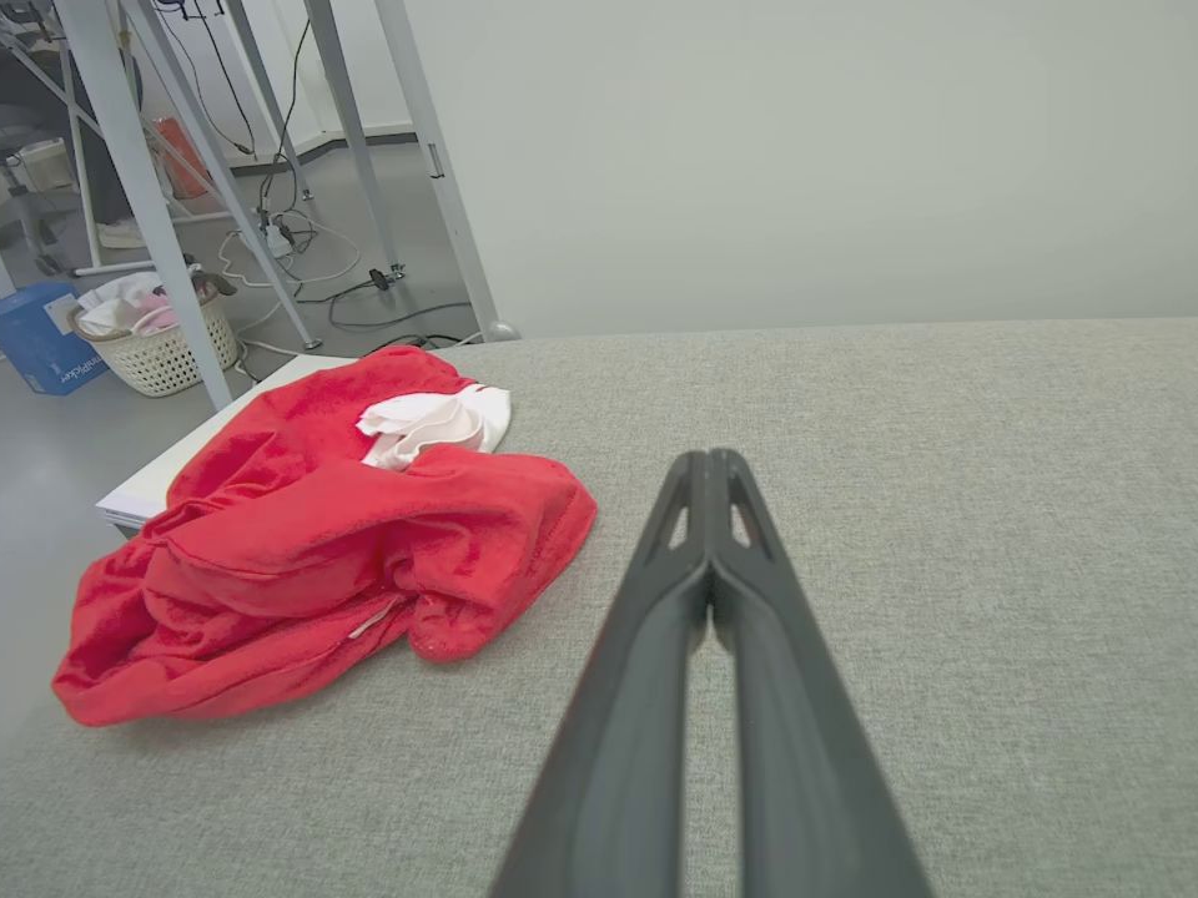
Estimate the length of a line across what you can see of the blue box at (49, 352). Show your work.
Physical size ≈ 21.6 cm
Edge pixels: (18, 290), (69, 392)
Apparent size = √((69 − 18)² + (392 − 290)²) = 114 px
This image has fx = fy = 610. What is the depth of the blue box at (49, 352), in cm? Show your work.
Depth = focal length × physical size ÷ apparent size = 610 × 21.6 ÷ 114 = 115.6 cm
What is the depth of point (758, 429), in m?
0.347
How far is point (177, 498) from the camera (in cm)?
26.2
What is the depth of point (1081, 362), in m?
0.381
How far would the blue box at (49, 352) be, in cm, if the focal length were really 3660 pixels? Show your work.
Depth = focal length × physical size ÷ apparent size = 3660 × 21.6 ÷ 114 = 693.5 cm
